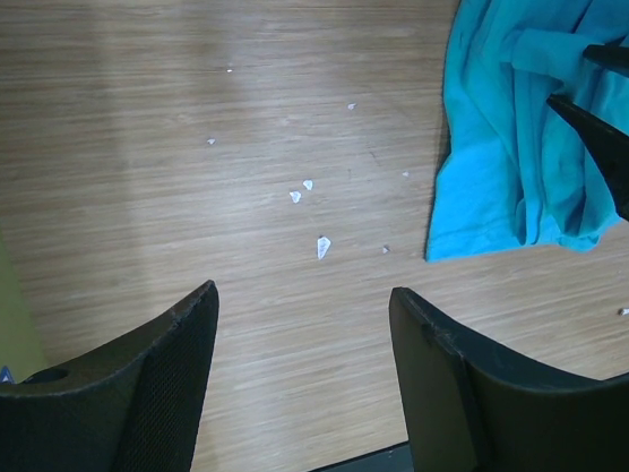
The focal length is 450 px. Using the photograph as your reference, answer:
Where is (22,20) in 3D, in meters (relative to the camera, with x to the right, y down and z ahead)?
(-0.127, -0.094, 0.192)

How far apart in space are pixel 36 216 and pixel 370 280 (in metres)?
0.208

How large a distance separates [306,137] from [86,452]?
214mm

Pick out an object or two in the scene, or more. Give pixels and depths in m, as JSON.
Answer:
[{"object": "shirt", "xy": [519, 132], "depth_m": 0.284}]

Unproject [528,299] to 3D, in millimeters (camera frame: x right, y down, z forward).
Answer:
(186, 55, 382)

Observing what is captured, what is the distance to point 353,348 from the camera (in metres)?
0.340

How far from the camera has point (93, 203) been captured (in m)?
0.234

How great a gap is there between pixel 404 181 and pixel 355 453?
257 millimetres

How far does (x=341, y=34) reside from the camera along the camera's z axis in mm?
237

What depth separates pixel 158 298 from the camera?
271 mm

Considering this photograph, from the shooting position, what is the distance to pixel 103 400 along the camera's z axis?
0.066 m

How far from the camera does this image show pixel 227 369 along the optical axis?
311 millimetres

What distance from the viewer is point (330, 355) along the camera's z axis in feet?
1.105

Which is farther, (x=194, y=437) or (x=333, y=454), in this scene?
(x=333, y=454)

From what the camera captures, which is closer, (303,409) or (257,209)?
(257,209)

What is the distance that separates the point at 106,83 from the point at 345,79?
0.405 ft

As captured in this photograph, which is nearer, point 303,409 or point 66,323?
point 66,323

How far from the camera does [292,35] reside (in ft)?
0.754
